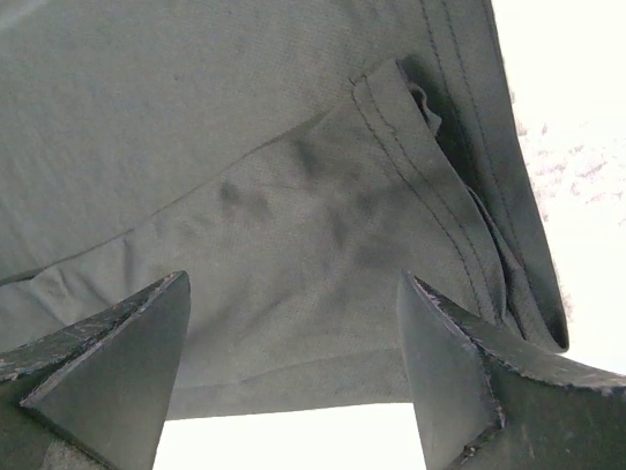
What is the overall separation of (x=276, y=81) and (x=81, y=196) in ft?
0.429

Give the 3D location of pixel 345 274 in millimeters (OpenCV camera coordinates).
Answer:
(15, 18, 205)

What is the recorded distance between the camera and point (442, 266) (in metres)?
0.188

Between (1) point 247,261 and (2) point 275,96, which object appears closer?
(2) point 275,96

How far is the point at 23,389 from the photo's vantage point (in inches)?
2.51

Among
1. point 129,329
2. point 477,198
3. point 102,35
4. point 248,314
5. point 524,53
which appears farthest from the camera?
point 248,314

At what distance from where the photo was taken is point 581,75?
14.7cm

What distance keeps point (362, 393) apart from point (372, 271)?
0.229ft

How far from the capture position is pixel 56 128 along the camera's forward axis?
0.227 m

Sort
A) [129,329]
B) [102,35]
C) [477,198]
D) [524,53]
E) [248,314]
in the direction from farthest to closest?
[248,314] > [102,35] > [477,198] > [524,53] > [129,329]

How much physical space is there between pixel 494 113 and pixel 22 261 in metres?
0.278

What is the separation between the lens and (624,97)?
145 mm

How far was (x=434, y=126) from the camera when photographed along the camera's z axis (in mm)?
167

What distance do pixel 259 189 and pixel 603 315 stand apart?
0.148m

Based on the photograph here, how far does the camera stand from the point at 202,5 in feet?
0.583

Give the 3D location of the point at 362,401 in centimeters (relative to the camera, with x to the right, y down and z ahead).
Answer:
(2.5, 8.4, 23.2)

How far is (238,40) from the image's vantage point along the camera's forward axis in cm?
17.9

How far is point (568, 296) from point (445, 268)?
47 mm

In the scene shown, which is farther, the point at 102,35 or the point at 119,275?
the point at 119,275

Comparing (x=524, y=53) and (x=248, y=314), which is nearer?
(x=524, y=53)

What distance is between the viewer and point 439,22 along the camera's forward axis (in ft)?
0.504

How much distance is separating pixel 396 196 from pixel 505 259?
0.049 meters

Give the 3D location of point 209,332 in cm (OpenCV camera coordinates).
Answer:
(-5.6, 5.3, 24.7)
